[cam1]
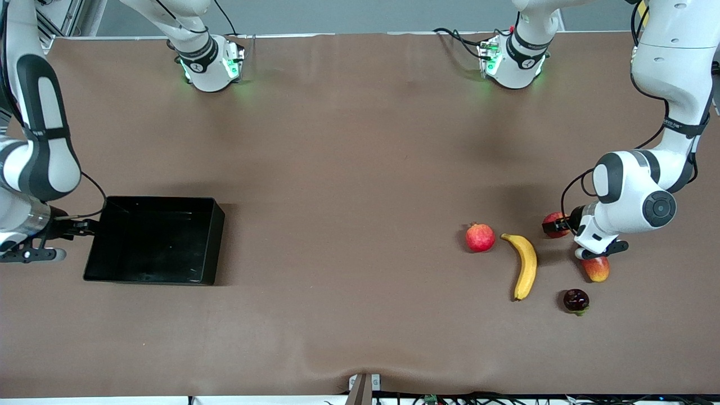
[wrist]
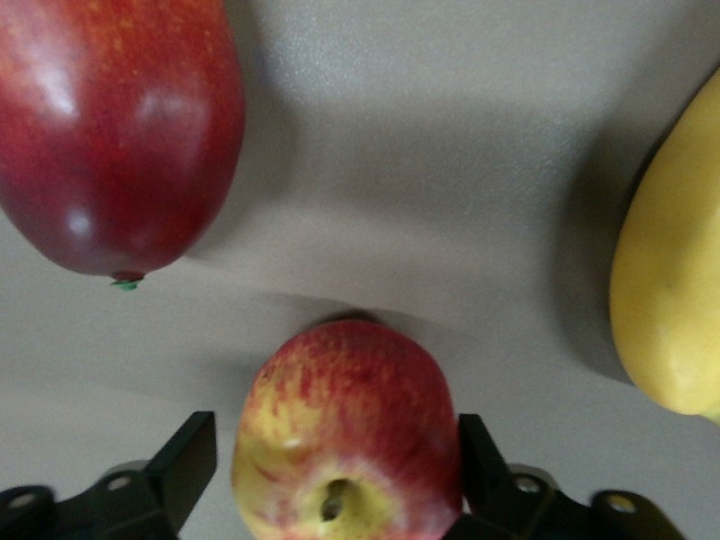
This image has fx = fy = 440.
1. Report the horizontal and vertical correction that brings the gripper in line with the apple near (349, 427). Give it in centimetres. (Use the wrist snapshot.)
0.7 centimetres right, then 2.6 centimetres up
